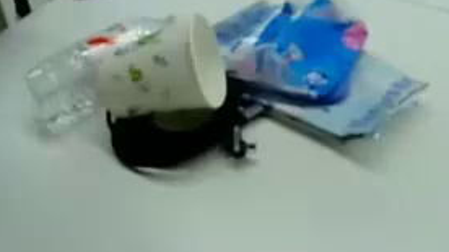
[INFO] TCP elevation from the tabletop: 0.058 m
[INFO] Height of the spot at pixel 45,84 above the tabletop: 0.044 m
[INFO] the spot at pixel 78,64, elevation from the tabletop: 0.050 m
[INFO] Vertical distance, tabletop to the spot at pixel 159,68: 0.066 m
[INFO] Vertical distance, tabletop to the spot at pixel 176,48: 0.077 m
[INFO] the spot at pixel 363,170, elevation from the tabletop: 0.000 m
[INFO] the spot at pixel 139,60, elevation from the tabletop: 0.069 m
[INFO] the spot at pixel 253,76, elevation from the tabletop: 0.019 m
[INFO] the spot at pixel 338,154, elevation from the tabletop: 0.000 m
